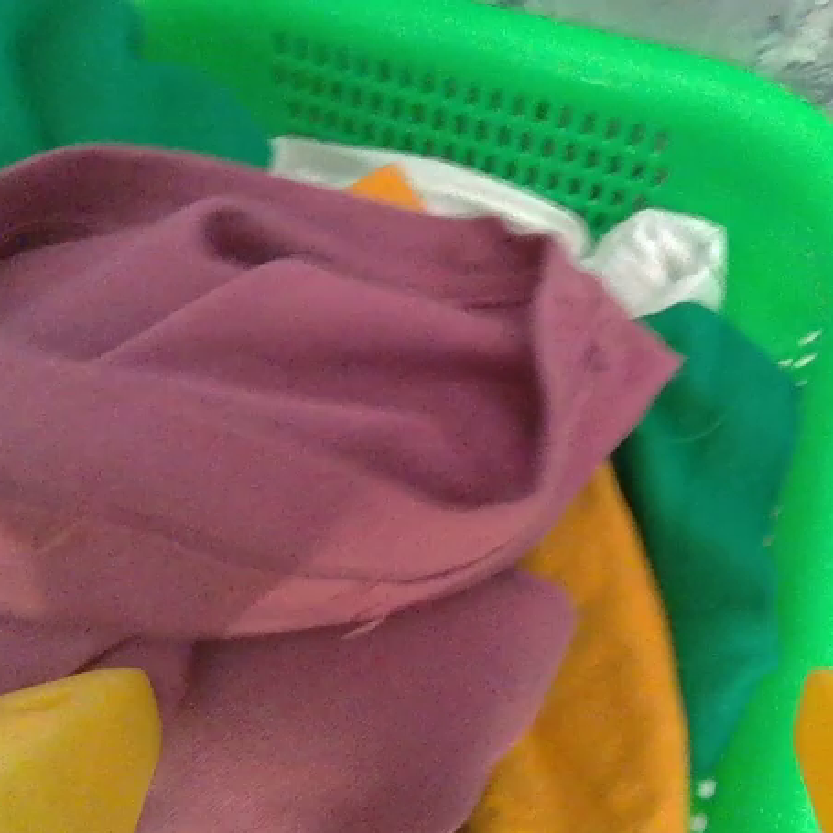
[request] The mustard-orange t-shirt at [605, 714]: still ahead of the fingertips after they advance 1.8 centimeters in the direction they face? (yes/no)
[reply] Yes.
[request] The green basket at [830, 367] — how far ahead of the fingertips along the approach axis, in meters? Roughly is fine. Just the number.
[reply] 0.10
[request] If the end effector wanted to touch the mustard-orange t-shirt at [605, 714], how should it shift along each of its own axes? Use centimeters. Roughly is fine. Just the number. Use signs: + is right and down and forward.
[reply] (3, 4, 4)
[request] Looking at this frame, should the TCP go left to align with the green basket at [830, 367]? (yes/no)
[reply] No.
